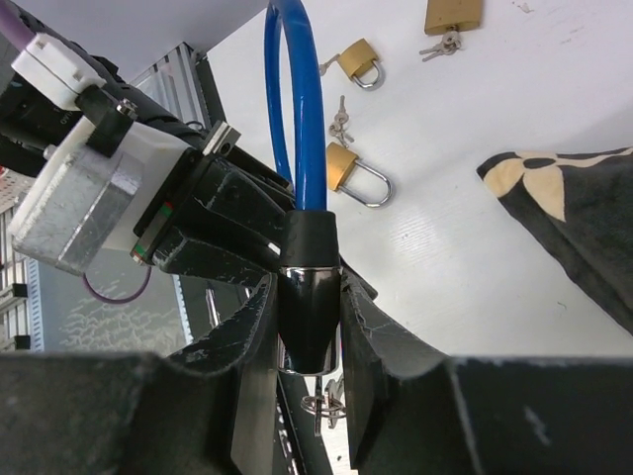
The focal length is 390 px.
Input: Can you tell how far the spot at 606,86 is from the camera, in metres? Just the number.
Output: 0.410
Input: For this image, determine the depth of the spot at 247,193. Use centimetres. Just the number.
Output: 17.8
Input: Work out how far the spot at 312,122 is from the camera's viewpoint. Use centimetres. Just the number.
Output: 13.3
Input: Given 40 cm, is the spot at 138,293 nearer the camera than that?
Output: no
